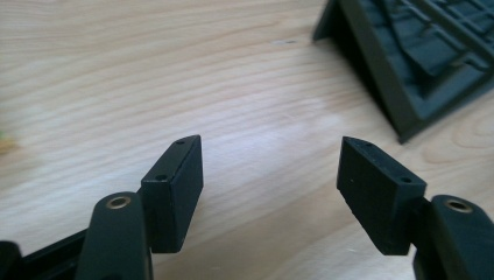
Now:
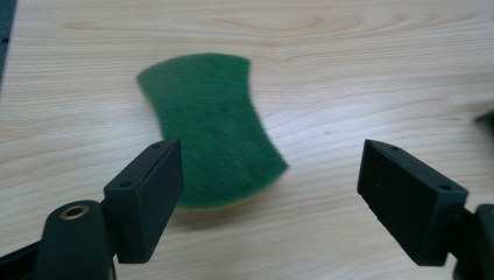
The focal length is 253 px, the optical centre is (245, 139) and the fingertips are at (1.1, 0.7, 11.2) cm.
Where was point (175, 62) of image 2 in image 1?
out of view
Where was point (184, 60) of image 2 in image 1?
out of view
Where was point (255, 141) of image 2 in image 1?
out of view
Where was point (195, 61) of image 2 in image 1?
out of view
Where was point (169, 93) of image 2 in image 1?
out of view
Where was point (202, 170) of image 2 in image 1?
out of view
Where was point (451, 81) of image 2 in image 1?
[284, 6]
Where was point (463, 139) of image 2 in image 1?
[302, 61]
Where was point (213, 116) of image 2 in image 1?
out of view
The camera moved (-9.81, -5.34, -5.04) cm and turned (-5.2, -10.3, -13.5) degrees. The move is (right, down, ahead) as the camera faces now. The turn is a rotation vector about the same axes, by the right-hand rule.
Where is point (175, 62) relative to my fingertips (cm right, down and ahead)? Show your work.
Match in image 1: out of view, so can't triangulate
Depth by eye ~ 16.5 cm
Right of the camera = (x - centre x) * depth / focal length = (175 - 245) * 16.5 / 253 = -4.6 cm
Down from the camera = (y - centre y) * depth / focal length = (62 - 139) * 16.5 / 253 = -5.0 cm
Offset = (right, down, depth) - fingertips = (-4.6, -5.0, 16.5) - (1.1, 0.7, 11.2) = (-5.7, -5.7, 5.3) cm
Would the fingertips close on that exact spot? no
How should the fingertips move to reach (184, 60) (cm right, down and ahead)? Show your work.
Match in image 1: out of view, so can't triangulate
Depth by eye ~ 16.6 cm
Right of the camera = (x - centre x) * depth / focal length = (184 - 245) * 16.6 / 253 = -4.0 cm
Down from the camera = (y - centre y) * depth / focal length = (60 - 139) * 16.6 / 253 = -5.2 cm
Offset = (right, down, depth) - fingertips = (-4.0, -5.2, 16.6) - (1.1, 0.7, 11.2) = (-5.1, -5.9, 5.4) cm
Would the fingertips close on that exact spot? no
